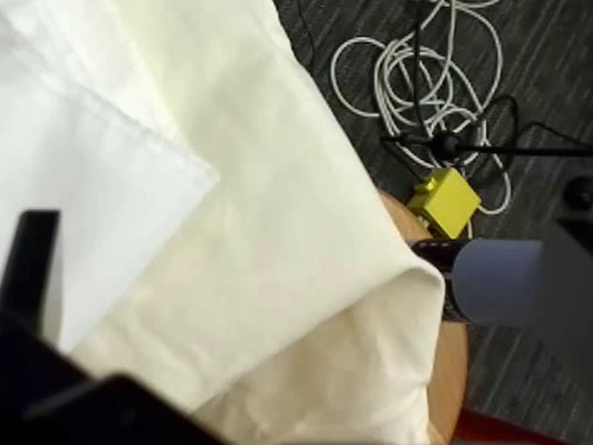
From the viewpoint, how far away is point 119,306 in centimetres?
28.7

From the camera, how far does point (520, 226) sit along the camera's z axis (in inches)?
71.92

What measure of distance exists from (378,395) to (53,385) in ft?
0.833

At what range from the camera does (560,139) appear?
1.890 m

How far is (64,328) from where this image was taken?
26.4 cm

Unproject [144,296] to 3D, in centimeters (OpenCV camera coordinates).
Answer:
(-5.1, 2.5, 29.0)

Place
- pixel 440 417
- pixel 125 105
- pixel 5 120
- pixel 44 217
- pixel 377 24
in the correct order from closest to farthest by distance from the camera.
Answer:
1. pixel 44 217
2. pixel 5 120
3. pixel 125 105
4. pixel 440 417
5. pixel 377 24

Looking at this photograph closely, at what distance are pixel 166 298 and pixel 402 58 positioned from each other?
1.428 metres

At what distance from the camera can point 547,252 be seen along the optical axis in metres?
0.170

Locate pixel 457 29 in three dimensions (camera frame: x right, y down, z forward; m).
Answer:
(0.305, -0.376, 1.735)

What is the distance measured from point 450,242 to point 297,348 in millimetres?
503

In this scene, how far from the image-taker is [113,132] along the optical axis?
27.0 cm

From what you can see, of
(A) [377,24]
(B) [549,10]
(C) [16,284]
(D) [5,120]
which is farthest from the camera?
(B) [549,10]

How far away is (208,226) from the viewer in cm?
30.3

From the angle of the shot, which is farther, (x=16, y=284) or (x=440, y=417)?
(x=440, y=417)

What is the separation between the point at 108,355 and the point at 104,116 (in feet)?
0.257

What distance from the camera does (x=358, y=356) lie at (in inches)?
13.07

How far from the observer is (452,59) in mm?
1723

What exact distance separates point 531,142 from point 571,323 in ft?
5.720

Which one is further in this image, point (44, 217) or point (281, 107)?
point (281, 107)

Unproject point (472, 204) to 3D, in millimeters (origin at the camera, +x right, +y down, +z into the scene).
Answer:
(329, -37, 1747)

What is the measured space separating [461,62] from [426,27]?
104 mm

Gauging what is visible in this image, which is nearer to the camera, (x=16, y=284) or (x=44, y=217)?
(x=16, y=284)
